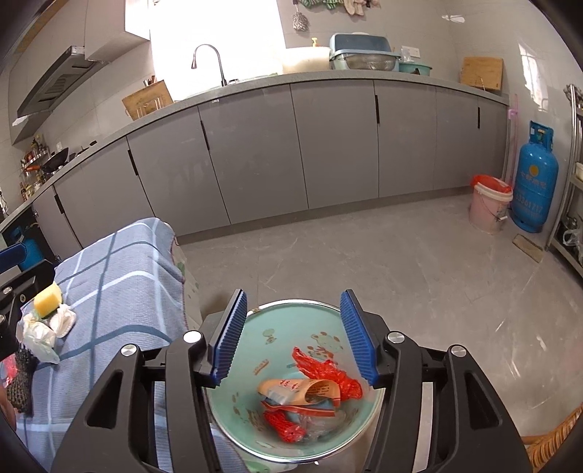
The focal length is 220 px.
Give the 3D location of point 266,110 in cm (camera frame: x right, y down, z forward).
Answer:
(-11.3, -57.1, 88.0)

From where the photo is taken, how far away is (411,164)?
108.6cm

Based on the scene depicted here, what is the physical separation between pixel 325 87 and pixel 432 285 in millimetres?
955

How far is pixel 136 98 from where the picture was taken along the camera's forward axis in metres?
1.020

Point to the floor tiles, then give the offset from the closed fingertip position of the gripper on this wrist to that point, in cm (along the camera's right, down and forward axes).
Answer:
(400, 262), offset (46.2, 6.3, 75.1)

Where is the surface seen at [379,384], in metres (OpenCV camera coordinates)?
(0.029, 0.049, 0.060)

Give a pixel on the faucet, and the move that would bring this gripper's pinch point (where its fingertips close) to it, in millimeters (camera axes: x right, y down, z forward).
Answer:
(223, 79), offset (-428, -1030, 963)

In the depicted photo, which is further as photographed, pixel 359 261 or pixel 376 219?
pixel 376 219

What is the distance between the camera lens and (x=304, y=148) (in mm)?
1000

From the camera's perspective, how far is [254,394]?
31.8cm

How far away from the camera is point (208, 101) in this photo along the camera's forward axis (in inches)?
32.23

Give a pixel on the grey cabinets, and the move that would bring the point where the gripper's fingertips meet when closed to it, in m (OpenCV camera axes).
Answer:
[328, 145], offset (0.169, -0.484, 0.871)

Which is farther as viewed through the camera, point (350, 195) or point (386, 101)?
point (350, 195)

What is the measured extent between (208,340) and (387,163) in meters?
1.217

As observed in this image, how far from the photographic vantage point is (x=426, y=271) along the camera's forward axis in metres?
0.805

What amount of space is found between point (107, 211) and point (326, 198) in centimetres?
131.0

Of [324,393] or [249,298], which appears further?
[249,298]

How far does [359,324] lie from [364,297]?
75.2 centimetres

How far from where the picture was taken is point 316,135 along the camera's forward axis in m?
0.968

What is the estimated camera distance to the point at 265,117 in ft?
2.945
